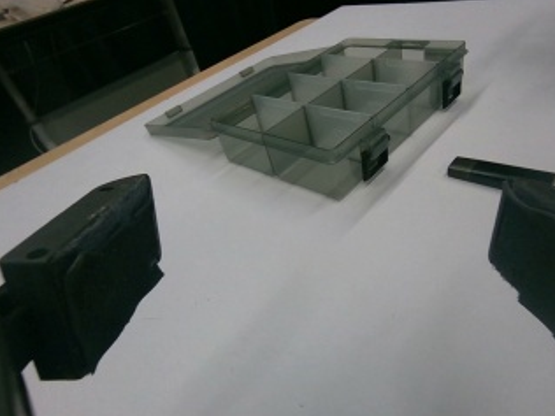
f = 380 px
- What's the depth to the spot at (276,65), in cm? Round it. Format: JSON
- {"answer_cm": 52}
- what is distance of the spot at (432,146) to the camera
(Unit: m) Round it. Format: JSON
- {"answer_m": 0.29}
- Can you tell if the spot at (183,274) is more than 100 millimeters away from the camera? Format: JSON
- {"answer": true}
